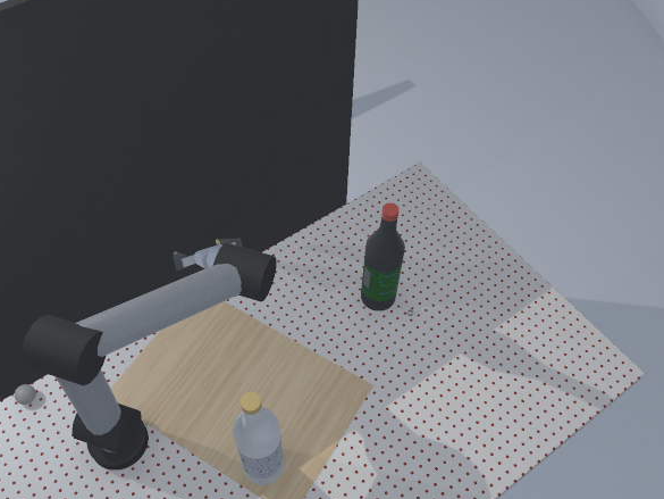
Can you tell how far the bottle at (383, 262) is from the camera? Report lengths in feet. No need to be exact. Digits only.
4
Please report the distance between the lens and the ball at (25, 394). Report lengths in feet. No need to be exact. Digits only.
4
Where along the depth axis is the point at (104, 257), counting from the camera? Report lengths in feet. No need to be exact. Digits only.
5
